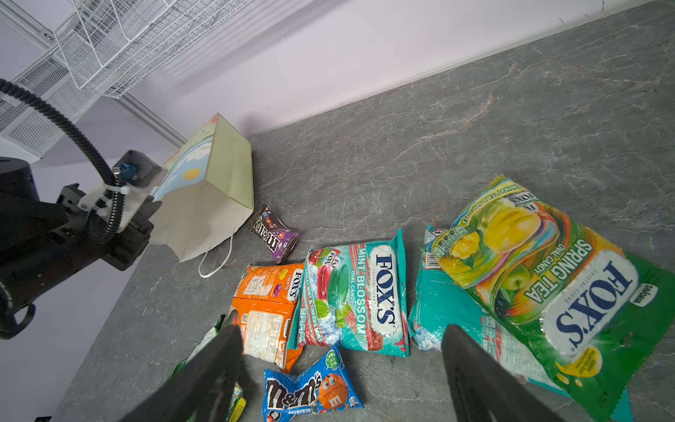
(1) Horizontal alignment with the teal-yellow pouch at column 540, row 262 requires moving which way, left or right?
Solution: right
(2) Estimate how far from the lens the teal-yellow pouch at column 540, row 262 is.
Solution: 199 mm
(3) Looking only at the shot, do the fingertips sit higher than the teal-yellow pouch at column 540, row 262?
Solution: no
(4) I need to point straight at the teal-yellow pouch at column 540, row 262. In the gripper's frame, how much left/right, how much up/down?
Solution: 168 mm to the right and 42 mm down
